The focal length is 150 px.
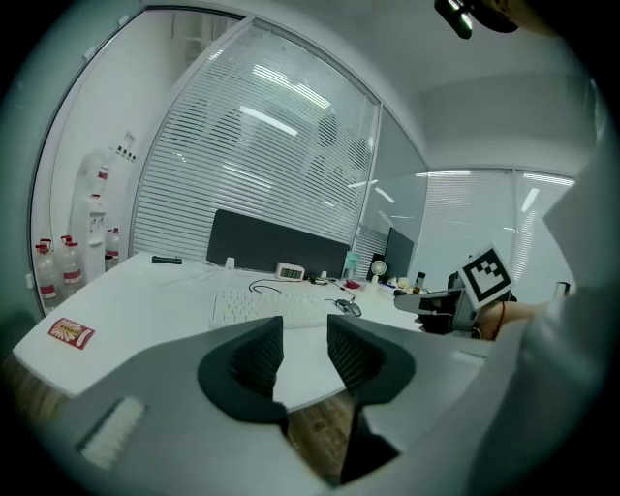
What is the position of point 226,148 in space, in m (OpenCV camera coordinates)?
(-0.371, -0.445, 0.540)

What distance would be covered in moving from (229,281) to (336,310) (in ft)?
1.36

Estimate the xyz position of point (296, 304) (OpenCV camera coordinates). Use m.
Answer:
(-0.035, 0.181, 0.435)

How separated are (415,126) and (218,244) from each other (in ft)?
8.00

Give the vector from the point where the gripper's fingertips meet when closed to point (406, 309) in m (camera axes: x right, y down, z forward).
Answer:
(0.143, 0.043, 0.080)

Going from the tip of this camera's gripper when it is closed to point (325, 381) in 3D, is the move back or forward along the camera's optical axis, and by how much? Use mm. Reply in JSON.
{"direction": "forward", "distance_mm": 100}

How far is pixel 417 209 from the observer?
5.061ft

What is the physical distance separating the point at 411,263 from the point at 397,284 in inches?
29.43

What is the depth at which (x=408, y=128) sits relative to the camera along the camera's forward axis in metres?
1.21

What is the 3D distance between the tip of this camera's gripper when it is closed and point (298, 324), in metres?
0.29

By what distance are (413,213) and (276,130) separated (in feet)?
5.45

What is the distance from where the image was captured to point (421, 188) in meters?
1.56

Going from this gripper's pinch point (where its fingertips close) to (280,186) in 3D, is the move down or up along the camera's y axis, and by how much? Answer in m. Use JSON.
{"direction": "up", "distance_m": 0.362}

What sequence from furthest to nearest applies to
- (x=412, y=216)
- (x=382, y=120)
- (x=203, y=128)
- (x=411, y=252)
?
(x=412, y=216) > (x=411, y=252) > (x=382, y=120) > (x=203, y=128)

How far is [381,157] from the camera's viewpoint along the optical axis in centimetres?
105.6

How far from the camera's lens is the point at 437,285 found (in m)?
1.44

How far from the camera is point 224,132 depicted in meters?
0.52

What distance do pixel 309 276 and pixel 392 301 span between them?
518mm

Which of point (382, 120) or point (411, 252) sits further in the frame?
point (411, 252)

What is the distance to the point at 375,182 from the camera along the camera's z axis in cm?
105.6

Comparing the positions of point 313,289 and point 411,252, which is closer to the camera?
point 313,289

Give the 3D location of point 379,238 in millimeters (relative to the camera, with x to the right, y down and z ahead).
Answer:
(615, -68, 1191)

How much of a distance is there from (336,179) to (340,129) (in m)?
0.38

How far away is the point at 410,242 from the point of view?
1.28 metres

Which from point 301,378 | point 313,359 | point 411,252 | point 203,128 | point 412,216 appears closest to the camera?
point 301,378

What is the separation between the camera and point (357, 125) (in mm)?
896

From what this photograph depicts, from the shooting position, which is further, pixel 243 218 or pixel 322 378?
pixel 243 218
